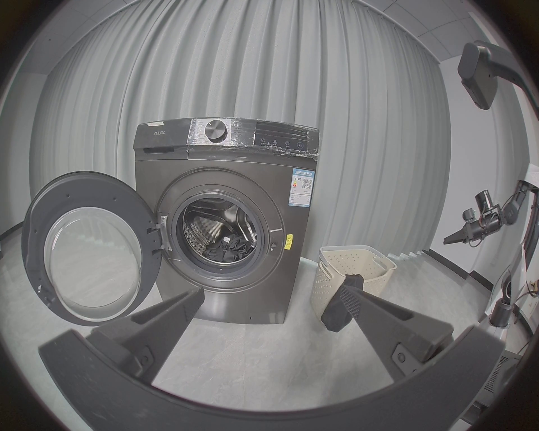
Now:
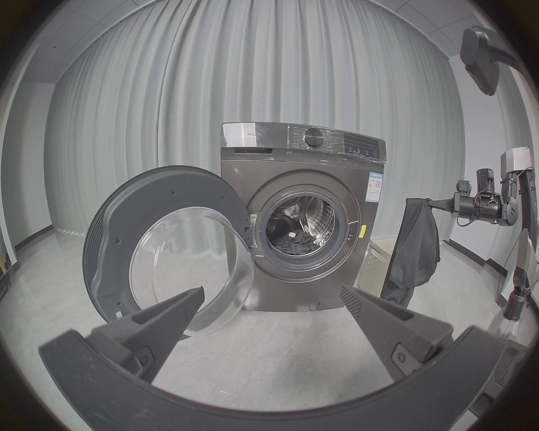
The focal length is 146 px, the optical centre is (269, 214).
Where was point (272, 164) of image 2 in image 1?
[175, 162]
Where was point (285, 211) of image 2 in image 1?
[226, 213]
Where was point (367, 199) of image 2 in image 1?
[291, 203]
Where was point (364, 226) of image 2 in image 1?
[290, 235]
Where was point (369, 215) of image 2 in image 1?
[296, 222]
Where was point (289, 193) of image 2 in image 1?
[194, 194]
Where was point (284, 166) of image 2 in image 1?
[186, 164]
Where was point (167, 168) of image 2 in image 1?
[70, 174]
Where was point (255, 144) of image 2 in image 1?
[159, 143]
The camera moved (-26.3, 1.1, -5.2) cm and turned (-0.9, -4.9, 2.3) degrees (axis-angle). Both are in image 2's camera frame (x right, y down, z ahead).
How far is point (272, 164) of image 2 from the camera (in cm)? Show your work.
Same point in image 1: (175, 162)
Lens distortion: too large to triangulate
Depth by eye: about 44.9 cm
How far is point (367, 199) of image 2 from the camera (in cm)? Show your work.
Same point in image 1: (291, 203)
Lens distortion: too large to triangulate
Depth by eye: about 48.2 cm
